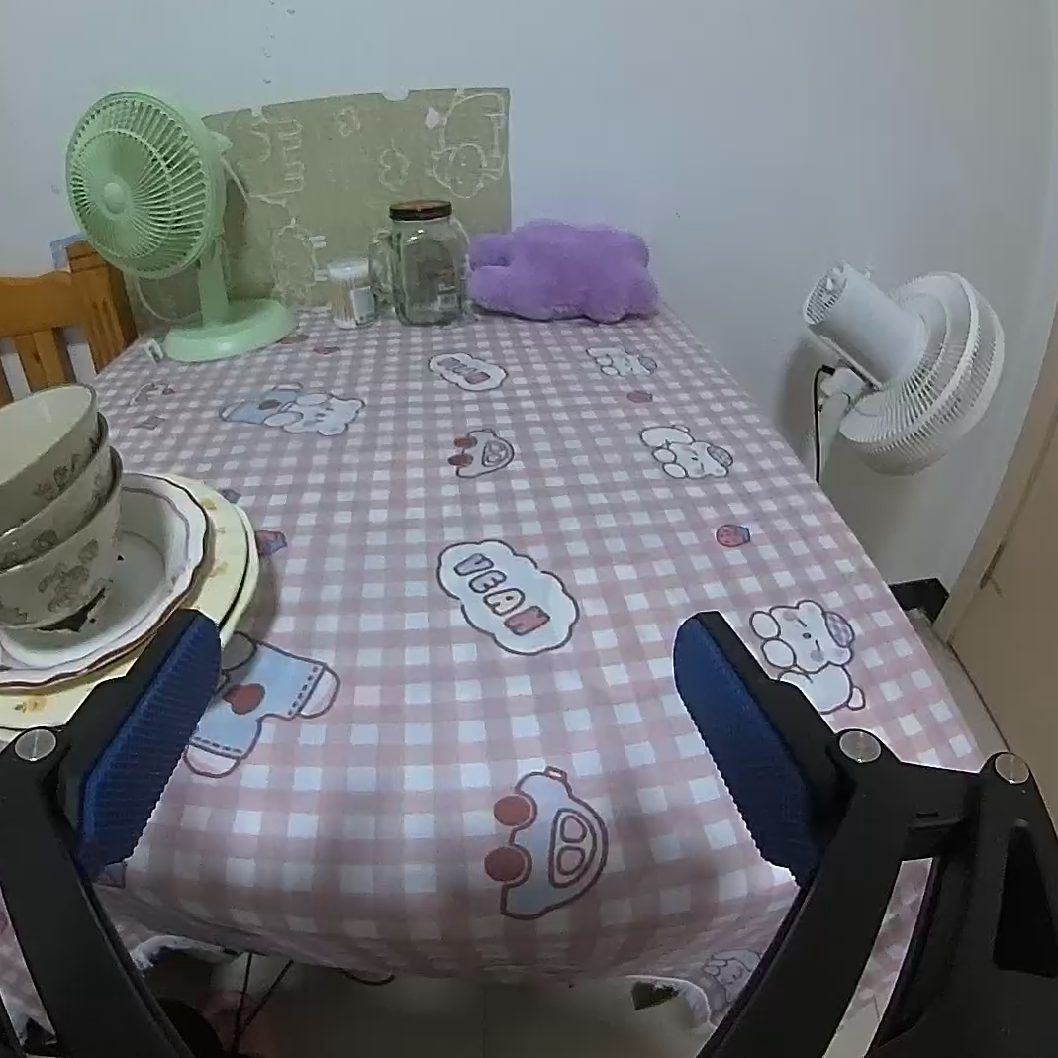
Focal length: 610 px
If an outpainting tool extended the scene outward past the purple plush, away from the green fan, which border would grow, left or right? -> right
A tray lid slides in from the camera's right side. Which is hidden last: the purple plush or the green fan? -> the green fan
